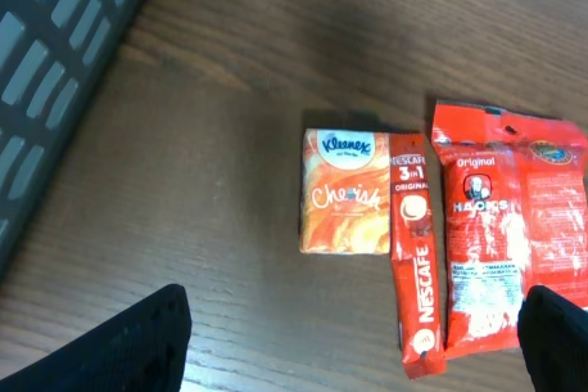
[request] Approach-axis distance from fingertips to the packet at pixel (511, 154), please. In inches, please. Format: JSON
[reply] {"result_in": 6.9}
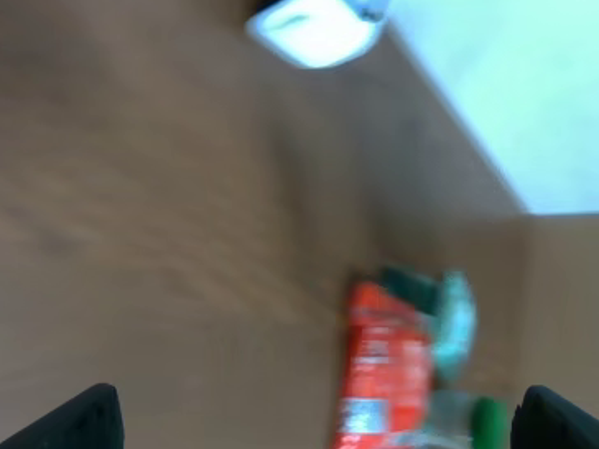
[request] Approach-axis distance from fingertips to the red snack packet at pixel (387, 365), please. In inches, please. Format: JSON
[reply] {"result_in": 12.5}
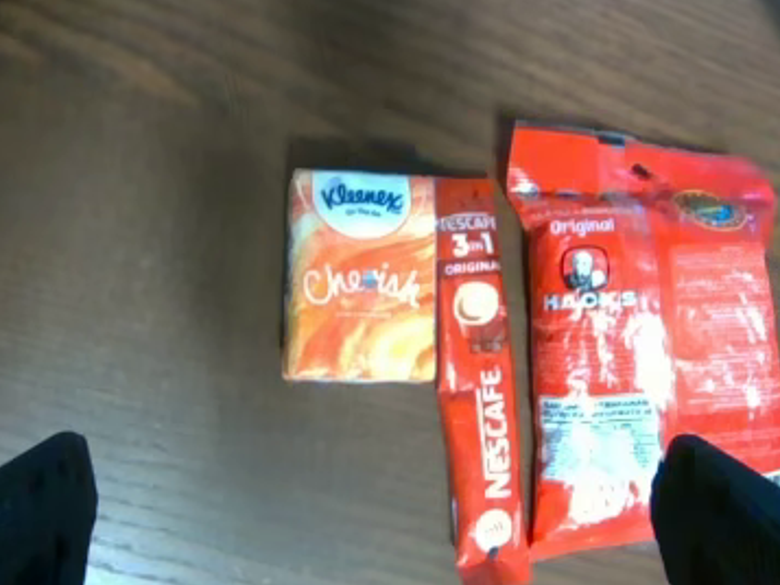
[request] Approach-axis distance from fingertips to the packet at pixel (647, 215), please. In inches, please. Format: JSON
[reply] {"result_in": 6.9}
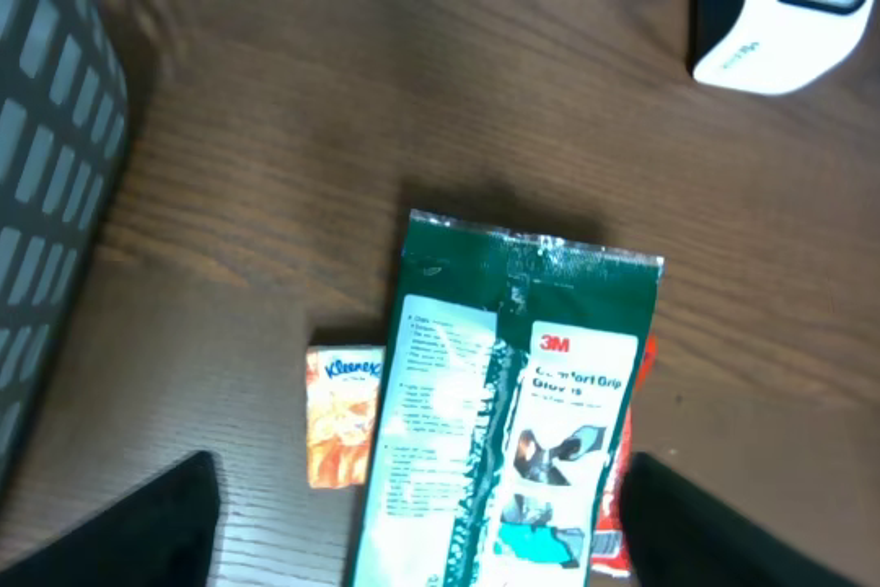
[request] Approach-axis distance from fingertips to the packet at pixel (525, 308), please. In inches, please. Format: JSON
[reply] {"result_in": 7.1}
